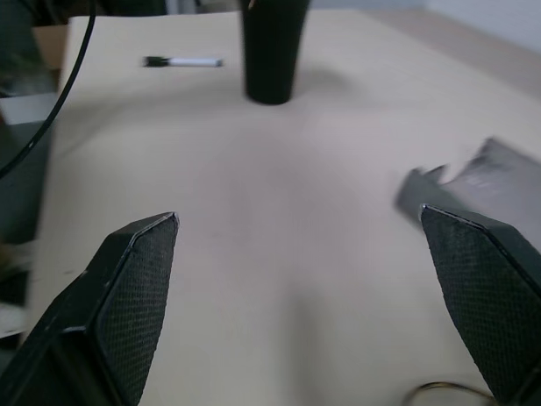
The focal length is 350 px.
Could you estimate how far the point at (158, 304) is from the camera? Tell me briefly.
Around 82 millimetres.
Could you estimate how far the point at (279, 394) is from the camera? Tell me briefly.
Around 163 millimetres.
Could you estimate how far the point at (156, 293) is from the camera? Tell me briefly.
Around 81 millimetres.
Could you estimate how far the point at (153, 345) is from the camera? Tell me briefly.
Around 77 millimetres.
Could you estimate how far the point at (282, 104) is from the camera? Tell me briefly.
Around 407 millimetres.
Could you estimate how far the point at (262, 90) is from the camera? Tell me briefly.
Around 383 millimetres.
depth from camera for the point at (294, 103)
Tell me briefly.
About 412 millimetres.
